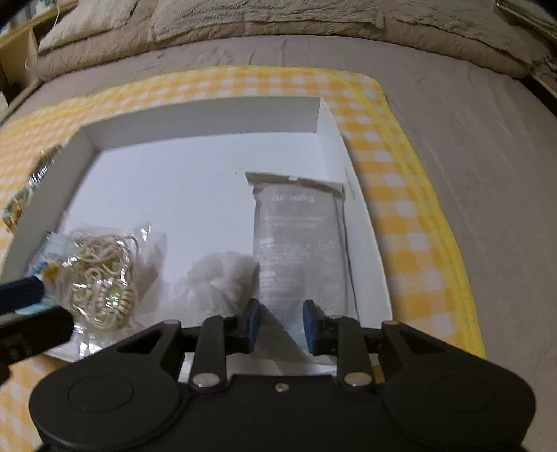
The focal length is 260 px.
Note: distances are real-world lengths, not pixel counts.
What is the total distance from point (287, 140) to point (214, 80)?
0.713 feet

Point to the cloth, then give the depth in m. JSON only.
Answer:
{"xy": [400, 208], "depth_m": 0.233}

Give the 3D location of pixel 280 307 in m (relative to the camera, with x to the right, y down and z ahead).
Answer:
(-0.002, 0.038, 0.144)

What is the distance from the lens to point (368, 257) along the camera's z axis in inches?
6.20

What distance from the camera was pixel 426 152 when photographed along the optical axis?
0.288 metres

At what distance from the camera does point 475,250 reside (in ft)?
0.695

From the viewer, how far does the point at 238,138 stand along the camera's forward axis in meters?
0.281

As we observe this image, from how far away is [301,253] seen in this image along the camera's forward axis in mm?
164

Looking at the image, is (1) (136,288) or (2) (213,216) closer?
(1) (136,288)

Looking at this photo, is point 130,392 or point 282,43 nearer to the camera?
point 130,392

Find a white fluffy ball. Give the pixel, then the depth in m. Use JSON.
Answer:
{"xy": [222, 278], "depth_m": 0.144}

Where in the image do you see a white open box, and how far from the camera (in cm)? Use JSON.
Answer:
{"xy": [195, 139], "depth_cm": 28.1}

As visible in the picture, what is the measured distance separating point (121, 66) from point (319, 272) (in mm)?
767

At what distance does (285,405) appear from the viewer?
48 mm

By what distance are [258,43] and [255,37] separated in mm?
76

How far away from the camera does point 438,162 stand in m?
0.279

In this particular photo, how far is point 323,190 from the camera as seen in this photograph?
20.4 centimetres

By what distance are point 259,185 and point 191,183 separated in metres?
0.082

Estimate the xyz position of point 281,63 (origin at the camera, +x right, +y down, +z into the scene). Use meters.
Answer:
(-0.008, -0.342, 0.415)

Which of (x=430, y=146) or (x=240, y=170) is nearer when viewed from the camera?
(x=240, y=170)

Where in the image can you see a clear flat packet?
[299,243]
